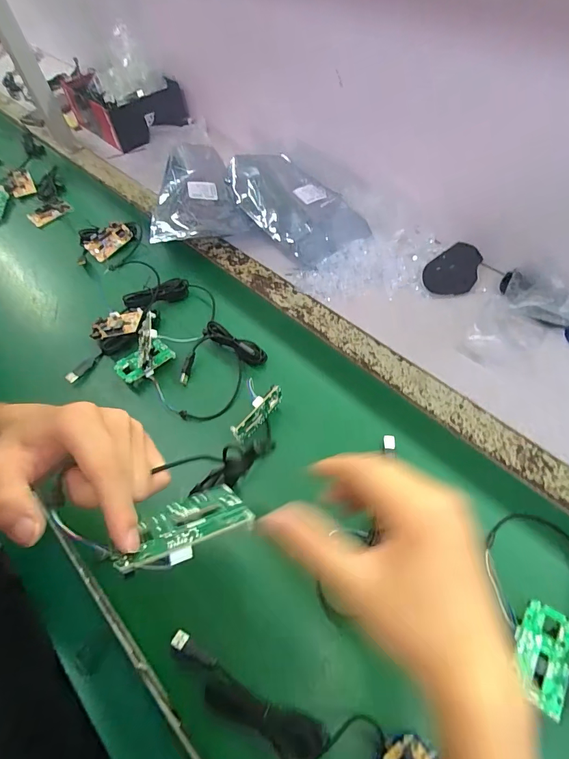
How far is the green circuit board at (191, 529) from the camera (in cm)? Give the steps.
Opposite edges: (112, 559), (246, 505)
Real span ≈ 8.7 cm
Span in the image = √((246 - 112)² + (559 - 505)²) = 144 px
Focal length ≈ 390 px
Distance from the camera = focal length × real span / span in the image = 390 × 8.7 / 144 = 23.6 cm
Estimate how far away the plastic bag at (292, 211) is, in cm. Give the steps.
Opposite edges: (240, 154), (337, 251)
Real span ≈ 24.5 cm
Span in the image = √((337 - 240)² + (251 - 154)²) = 137 px
Distance from the camera = focal length × real span / span in the image = 390 × 24.5 / 137 = 69.7 cm
